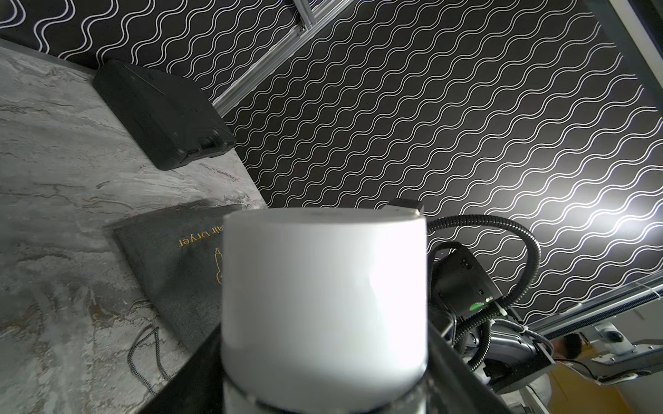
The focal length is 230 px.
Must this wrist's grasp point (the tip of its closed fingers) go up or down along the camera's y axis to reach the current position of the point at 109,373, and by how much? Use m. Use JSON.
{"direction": "down", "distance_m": 0.129}

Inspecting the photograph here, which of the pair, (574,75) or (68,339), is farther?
(574,75)

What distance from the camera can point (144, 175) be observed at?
1.341 ft

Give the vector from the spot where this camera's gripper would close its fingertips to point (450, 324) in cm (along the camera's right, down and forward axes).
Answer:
(11.0, 5.7, 11.1)

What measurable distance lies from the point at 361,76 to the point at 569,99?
0.518 metres

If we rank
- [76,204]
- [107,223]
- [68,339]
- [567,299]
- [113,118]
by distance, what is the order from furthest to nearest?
[567,299] → [113,118] → [107,223] → [76,204] → [68,339]

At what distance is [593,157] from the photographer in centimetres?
56.3

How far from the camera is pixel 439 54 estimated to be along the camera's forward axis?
628 millimetres

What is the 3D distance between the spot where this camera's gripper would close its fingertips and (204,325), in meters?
0.313

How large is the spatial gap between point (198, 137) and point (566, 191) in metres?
0.890

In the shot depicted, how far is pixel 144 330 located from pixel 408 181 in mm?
638

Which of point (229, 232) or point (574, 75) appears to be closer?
point (229, 232)

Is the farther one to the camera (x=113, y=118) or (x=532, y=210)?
(x=532, y=210)

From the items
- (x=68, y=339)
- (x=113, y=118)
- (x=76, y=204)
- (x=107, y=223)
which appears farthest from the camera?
(x=113, y=118)

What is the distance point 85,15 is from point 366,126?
0.611m

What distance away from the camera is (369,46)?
673mm

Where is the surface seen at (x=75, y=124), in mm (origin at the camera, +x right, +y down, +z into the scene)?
(-380, -101, 350)

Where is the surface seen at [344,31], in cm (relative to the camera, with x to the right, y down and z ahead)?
(5.4, -45.7, 68.7)

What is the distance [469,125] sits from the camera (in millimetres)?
623

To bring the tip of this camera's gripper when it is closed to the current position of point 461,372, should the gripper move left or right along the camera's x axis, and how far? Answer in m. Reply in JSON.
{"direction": "right", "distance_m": 0.040}

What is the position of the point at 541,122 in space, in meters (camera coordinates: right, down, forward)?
(0.541, -0.171, 0.581)

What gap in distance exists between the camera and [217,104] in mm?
780

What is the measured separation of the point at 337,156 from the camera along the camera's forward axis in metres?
0.723

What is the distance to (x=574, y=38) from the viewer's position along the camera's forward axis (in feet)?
1.808

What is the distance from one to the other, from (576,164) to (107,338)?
3.106ft

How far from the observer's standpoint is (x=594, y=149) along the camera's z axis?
560 millimetres

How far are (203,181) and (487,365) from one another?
1.973 feet
